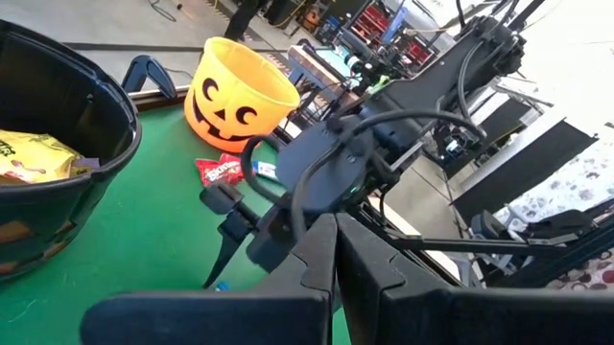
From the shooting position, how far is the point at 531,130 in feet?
12.549

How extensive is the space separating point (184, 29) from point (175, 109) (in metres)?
3.242

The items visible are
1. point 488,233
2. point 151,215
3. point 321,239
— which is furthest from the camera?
point 488,233

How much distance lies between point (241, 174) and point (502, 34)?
377 millimetres

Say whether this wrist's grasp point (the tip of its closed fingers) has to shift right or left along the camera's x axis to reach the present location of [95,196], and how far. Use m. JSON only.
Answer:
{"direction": "left", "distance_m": 0.159}

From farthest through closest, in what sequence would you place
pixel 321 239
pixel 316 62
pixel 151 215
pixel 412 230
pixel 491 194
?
1. pixel 491 194
2. pixel 316 62
3. pixel 412 230
4. pixel 151 215
5. pixel 321 239

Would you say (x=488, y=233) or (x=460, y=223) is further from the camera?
(x=460, y=223)

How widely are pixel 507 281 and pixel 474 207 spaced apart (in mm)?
3606

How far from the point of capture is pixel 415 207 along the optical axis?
3410 mm

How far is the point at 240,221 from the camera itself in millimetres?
305

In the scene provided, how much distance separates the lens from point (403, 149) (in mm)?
290

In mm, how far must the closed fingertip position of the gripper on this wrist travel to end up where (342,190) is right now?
119

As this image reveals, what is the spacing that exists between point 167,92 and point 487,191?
13.296 ft

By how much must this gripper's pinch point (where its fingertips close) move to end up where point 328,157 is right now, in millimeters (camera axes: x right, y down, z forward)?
(5, -32, 123)

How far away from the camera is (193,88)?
48.8cm

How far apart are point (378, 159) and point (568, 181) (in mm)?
3677

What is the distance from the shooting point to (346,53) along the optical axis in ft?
7.884

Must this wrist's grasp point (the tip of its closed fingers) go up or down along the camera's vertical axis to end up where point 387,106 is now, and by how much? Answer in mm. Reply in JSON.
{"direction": "up", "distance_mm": 86}

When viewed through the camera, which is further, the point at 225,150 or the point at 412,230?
the point at 412,230

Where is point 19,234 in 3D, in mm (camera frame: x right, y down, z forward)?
(-174, 36, 185)

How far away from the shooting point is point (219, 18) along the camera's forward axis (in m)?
4.254

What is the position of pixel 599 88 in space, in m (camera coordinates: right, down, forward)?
(3.387, -1.012, 3.595)

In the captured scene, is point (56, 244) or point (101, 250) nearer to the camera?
point (56, 244)

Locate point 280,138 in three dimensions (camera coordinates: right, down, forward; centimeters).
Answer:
(-6.2, -8.0, 68.2)

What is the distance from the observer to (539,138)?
11.409 ft

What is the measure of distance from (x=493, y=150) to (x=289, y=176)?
4.805m

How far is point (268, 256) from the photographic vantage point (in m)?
0.256
